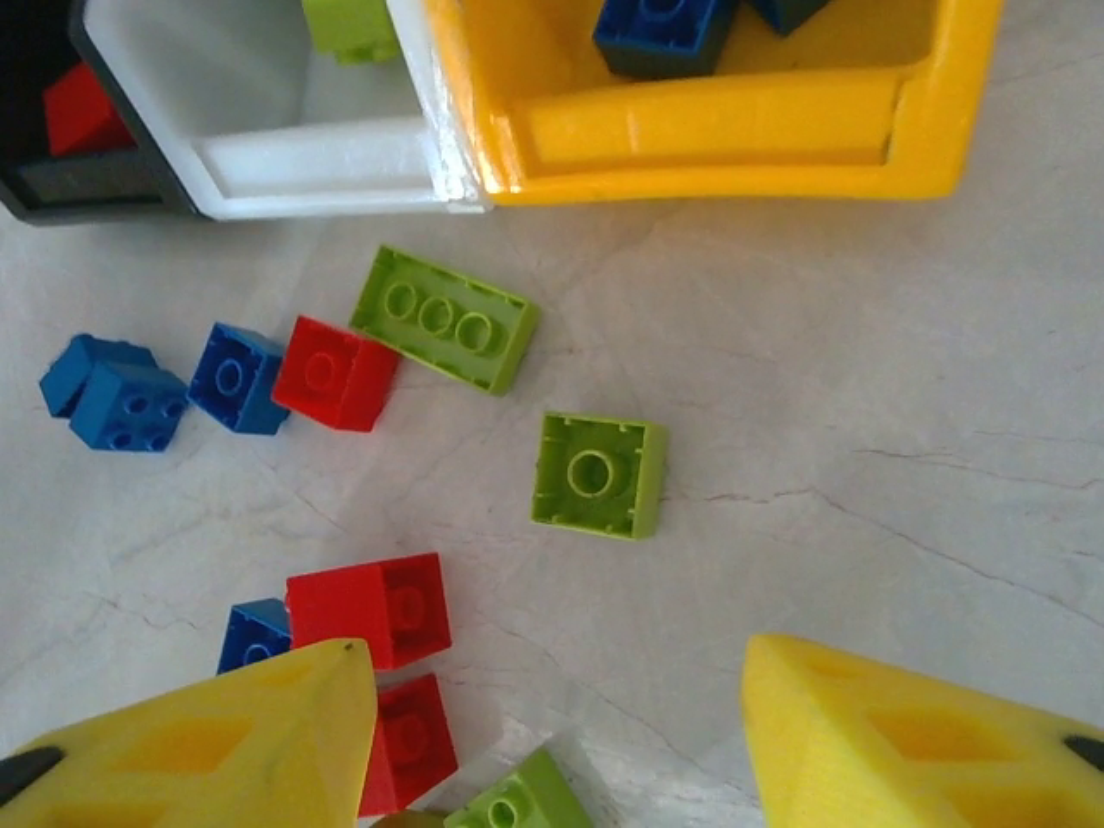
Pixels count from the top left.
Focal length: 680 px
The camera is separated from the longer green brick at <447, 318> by 22.8 centimetres.
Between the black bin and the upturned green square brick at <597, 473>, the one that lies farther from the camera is the black bin.
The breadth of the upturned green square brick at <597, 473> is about 3.7 centimetres.
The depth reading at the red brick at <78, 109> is 28.2 centimetres.
